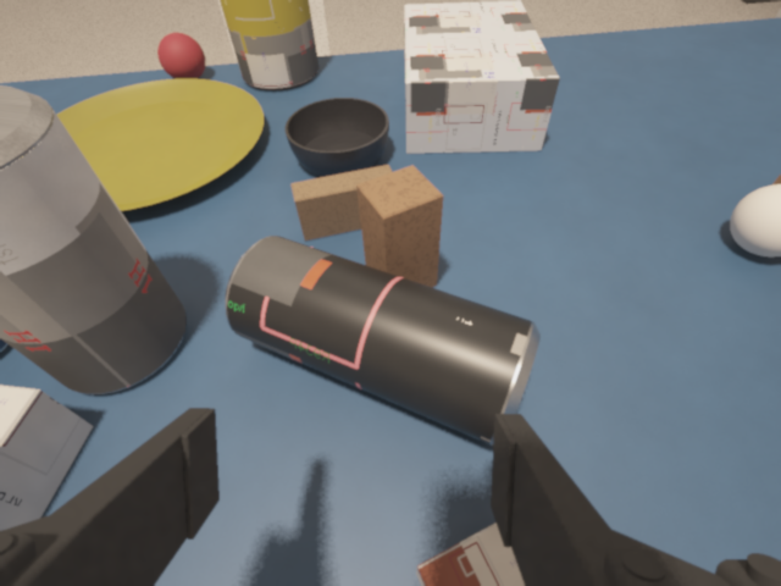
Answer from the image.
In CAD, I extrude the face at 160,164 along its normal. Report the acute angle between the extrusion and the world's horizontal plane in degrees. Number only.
90

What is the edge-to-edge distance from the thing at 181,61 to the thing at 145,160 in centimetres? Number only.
0.8

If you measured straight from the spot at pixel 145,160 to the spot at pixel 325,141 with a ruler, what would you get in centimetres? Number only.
13.7

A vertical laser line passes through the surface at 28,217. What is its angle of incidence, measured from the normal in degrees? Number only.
90

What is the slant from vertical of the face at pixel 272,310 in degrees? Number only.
42

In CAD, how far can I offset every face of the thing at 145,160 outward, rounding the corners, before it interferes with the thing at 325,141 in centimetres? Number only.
2.6

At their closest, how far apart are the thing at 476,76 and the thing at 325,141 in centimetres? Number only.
1.2

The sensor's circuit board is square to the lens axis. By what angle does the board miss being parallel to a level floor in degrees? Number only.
39

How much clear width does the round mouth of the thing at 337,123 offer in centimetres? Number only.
7.1

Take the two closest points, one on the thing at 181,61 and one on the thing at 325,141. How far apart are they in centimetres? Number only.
15.1

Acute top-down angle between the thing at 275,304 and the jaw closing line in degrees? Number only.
24

